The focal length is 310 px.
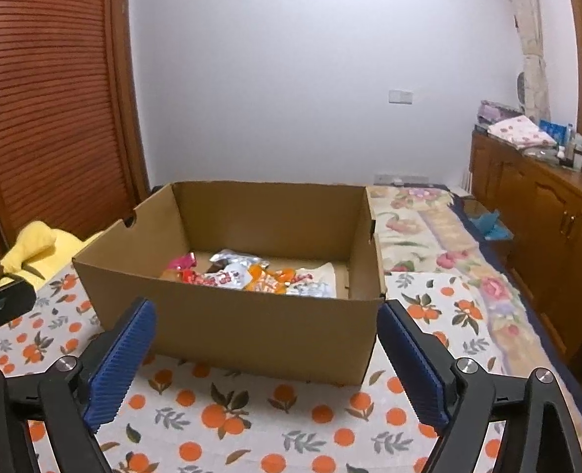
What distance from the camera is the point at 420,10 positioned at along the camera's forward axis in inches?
59.25

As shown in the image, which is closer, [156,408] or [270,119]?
[156,408]

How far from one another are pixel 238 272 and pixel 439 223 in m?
1.010

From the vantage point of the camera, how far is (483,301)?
0.729 metres

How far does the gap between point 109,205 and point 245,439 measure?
1199 millimetres

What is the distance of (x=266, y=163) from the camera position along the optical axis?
2.184m

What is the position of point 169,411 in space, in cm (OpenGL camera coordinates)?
(-11.4, -17.4, -24.6)

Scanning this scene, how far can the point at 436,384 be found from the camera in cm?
7.0

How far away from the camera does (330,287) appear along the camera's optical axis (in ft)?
1.326

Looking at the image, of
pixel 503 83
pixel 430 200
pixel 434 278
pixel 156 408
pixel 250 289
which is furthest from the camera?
pixel 503 83

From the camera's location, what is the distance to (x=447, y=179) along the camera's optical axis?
6.854 feet

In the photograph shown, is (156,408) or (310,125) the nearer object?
(156,408)

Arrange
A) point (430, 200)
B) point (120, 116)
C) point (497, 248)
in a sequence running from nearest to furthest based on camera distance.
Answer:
point (120, 116)
point (430, 200)
point (497, 248)

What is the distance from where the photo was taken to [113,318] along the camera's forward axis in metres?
0.291

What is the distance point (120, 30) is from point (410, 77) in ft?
6.779

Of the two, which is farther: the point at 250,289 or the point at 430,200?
the point at 430,200

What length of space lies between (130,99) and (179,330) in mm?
2232

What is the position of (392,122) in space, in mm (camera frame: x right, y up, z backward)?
(720, 776, -1939)

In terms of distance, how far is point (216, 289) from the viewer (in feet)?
0.755

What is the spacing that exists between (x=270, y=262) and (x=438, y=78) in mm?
1990

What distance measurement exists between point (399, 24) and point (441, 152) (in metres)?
0.961

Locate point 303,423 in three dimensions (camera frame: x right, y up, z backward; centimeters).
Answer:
(1.5, -17.2, -24.3)

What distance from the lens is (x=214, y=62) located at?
1833 millimetres
